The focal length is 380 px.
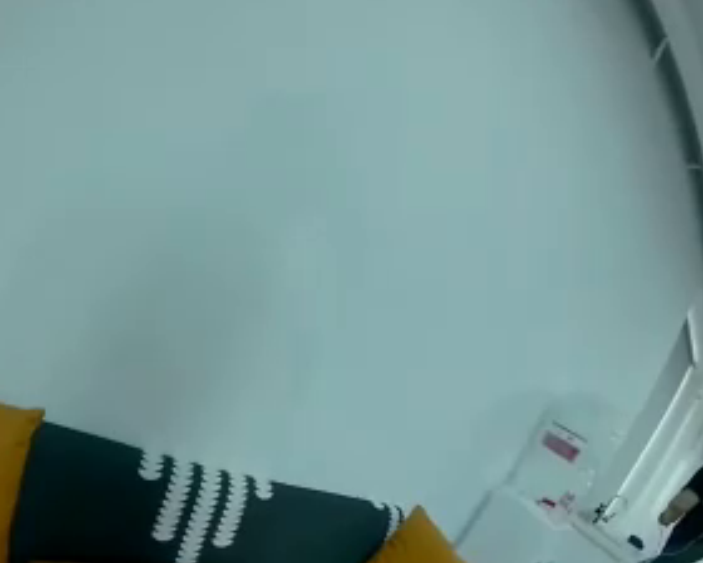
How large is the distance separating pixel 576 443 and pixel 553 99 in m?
1.152

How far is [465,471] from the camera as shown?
1136 millimetres

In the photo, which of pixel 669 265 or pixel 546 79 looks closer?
pixel 546 79

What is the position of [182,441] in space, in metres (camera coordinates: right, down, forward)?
(-0.360, 0.313, 0.702)

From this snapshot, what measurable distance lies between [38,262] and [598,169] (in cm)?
160.9

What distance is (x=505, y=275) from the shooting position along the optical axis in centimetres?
110.3

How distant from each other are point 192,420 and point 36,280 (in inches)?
15.47

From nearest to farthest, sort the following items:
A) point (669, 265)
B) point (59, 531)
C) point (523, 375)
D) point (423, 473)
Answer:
point (59, 531) < point (423, 473) < point (523, 375) < point (669, 265)

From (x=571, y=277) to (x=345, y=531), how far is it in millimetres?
1136

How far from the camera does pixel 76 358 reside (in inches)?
23.39

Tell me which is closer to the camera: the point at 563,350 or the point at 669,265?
the point at 563,350

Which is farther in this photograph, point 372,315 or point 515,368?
point 515,368

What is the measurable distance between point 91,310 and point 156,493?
37.3cm

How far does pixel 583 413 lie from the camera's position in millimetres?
1212

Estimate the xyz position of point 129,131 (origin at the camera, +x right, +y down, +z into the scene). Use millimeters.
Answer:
(-367, -270, 614)

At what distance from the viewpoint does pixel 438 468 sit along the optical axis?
1.075m

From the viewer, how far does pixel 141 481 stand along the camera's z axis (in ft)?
2.012

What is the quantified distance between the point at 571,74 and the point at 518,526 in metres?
1.578

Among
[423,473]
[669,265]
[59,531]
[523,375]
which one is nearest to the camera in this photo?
[59,531]

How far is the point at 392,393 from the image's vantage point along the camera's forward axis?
0.957 meters

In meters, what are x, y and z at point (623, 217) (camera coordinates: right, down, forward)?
(1.087, -0.323, 1.395)

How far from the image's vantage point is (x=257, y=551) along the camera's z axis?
27.90 inches

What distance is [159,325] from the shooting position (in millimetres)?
673
